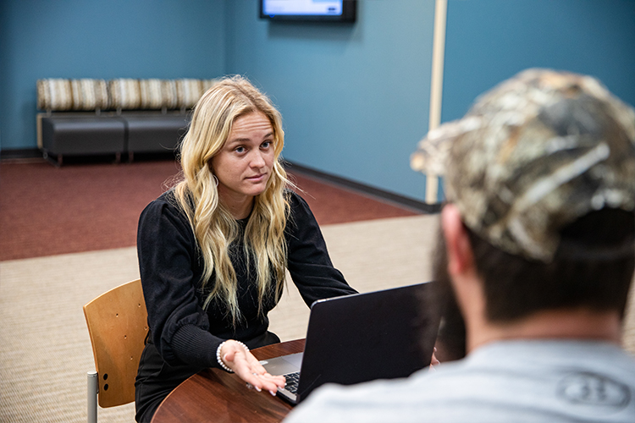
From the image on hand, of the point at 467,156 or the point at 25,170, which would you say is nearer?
the point at 467,156

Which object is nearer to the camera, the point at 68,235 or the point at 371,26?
the point at 68,235

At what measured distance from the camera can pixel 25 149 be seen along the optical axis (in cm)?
859

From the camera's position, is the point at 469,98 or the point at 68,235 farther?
the point at 469,98

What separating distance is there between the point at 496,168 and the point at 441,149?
84mm

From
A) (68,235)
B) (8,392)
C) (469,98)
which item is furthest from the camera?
(469,98)

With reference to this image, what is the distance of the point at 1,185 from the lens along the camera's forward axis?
6.95m

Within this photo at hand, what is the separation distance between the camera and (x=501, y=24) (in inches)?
244

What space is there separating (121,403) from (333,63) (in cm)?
591

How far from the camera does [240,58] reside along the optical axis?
9219mm

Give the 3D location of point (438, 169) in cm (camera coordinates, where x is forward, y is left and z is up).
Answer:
(62, -11, 4)

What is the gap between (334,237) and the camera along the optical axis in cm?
543

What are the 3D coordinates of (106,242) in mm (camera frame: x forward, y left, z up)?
(5137, 1595, -233)

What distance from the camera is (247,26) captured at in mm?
8875

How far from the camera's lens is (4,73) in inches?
325

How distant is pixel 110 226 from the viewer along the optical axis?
5570 mm

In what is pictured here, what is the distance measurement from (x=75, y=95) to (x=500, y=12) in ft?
17.1

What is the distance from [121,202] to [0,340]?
3100 millimetres

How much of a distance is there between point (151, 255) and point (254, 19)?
295 inches

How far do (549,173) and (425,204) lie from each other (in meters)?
5.89

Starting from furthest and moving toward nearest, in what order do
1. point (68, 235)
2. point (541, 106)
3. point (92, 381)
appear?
1. point (68, 235)
2. point (92, 381)
3. point (541, 106)

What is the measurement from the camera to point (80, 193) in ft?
22.3

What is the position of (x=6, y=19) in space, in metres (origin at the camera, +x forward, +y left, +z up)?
(8.12, 3.72, 2.29)
